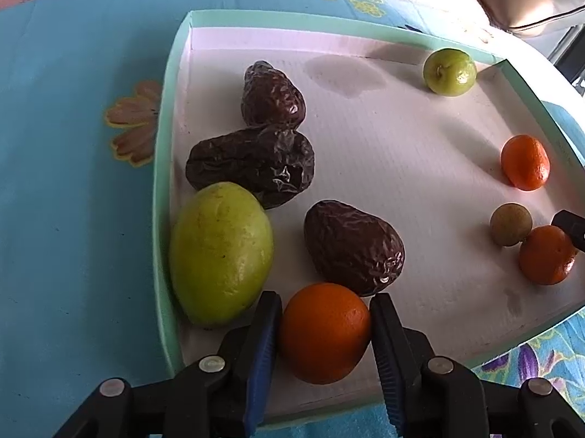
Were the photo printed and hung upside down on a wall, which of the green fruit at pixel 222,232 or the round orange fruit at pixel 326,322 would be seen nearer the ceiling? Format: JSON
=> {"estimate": "the round orange fruit"}
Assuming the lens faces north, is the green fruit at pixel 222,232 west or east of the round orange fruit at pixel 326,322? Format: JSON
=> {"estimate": "west"}
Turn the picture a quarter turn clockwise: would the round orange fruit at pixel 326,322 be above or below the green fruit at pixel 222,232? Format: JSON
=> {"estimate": "below"}
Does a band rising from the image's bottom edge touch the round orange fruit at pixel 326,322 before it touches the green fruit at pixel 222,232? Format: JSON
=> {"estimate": "yes"}
